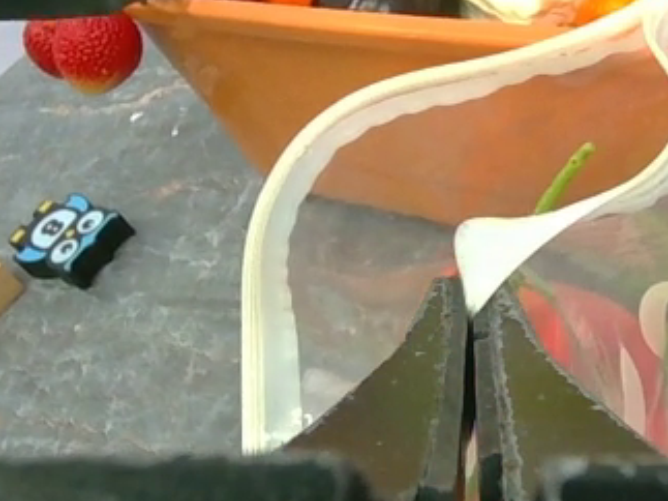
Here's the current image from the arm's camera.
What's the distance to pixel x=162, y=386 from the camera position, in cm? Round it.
Its depth is about 49cm.

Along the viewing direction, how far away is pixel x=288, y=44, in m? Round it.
It's roughly 0.36m from the lens.

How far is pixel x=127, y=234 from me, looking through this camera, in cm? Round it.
Its depth is about 58cm.

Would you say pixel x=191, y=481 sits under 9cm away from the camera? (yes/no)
Yes

